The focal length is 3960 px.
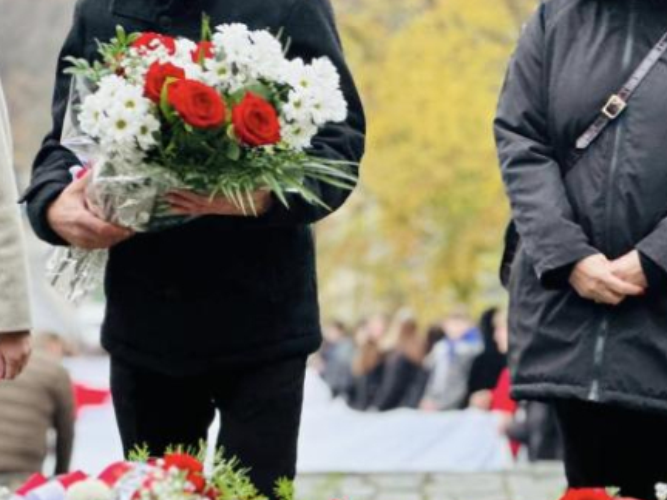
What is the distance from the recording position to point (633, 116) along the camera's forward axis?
9.24 m

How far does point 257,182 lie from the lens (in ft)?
26.6

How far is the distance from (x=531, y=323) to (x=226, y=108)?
5.13ft

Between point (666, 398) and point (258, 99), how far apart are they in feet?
4.94

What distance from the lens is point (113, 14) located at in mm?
9300

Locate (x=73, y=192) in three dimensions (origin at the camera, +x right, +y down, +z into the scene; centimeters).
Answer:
(-58, -13, 885)

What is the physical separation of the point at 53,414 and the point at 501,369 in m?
20.6

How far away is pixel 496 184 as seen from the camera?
39914 mm

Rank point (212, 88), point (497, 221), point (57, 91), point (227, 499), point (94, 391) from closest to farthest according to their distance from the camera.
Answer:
1. point (227, 499)
2. point (212, 88)
3. point (57, 91)
4. point (94, 391)
5. point (497, 221)

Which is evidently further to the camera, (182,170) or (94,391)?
(94,391)

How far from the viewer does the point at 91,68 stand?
339 inches

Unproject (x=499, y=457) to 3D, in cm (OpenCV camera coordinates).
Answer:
(127, 159, 3034)

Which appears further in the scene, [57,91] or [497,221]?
[497,221]

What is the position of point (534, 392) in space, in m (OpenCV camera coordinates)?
(0.47, 0.33, 9.26)

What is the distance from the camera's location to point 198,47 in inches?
325

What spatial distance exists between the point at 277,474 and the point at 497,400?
81.7 ft

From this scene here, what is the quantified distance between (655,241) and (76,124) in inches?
53.0

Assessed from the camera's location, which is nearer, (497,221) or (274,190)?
(274,190)

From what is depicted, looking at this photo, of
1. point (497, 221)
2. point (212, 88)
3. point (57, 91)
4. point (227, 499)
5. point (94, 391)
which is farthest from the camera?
point (497, 221)

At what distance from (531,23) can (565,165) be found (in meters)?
0.43

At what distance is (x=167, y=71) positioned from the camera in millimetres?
8063

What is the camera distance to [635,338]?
29.9 feet

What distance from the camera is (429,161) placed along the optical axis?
4037 centimetres
